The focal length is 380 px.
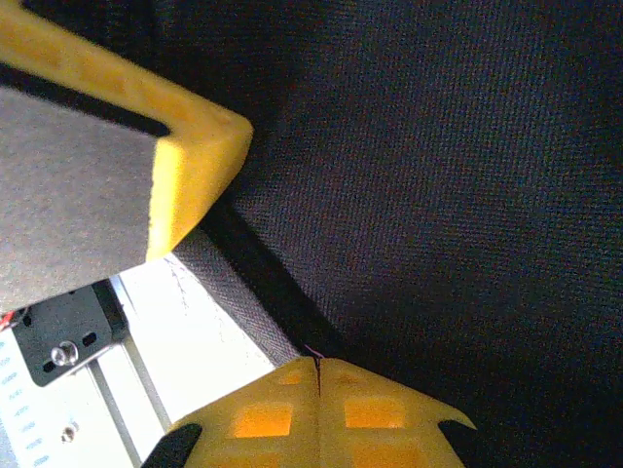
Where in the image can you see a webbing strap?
(233, 292)

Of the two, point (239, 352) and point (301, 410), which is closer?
point (301, 410)

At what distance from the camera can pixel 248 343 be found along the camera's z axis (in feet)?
0.61

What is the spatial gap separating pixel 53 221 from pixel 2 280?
0.68 inches

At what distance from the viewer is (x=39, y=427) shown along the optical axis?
0.761 feet

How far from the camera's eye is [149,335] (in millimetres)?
206

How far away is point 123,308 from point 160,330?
0.089 ft

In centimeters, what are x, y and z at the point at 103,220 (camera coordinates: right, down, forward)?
(-3.7, -0.2, 6.7)

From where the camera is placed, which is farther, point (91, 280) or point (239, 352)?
point (239, 352)

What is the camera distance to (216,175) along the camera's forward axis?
0.269ft

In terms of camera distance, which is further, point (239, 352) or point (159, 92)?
point (239, 352)

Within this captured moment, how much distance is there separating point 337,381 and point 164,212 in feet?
0.16

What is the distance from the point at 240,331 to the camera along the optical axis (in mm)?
189

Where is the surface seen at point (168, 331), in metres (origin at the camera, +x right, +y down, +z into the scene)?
(-0.078, 0.052, 0.202)

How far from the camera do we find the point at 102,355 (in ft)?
0.71

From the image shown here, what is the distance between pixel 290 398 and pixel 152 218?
43 mm

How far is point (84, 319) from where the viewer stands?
0.21m

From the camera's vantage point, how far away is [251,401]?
7.1 centimetres
